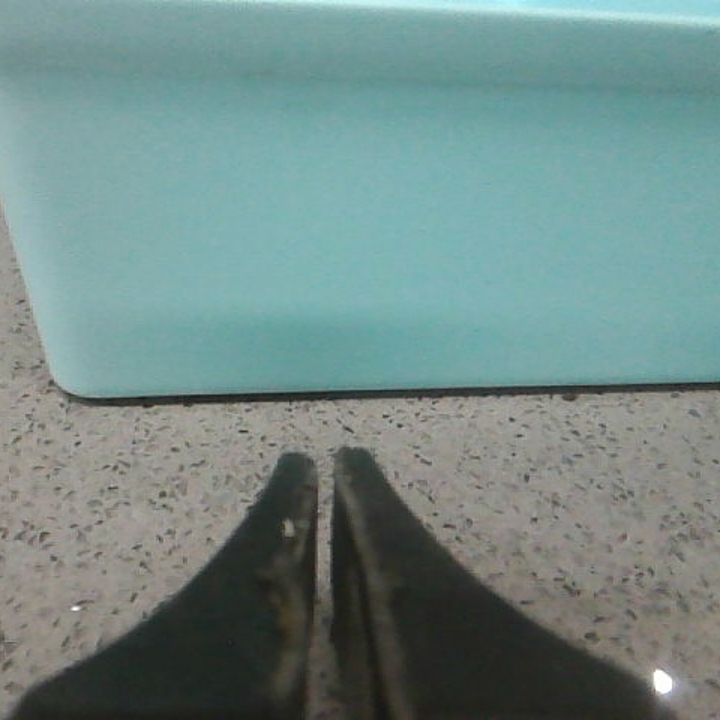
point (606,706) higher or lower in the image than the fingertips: lower
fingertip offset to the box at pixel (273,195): 1 centimeter left / 4 centimeters up / 6 centimeters forward
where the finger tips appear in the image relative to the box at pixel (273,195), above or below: below
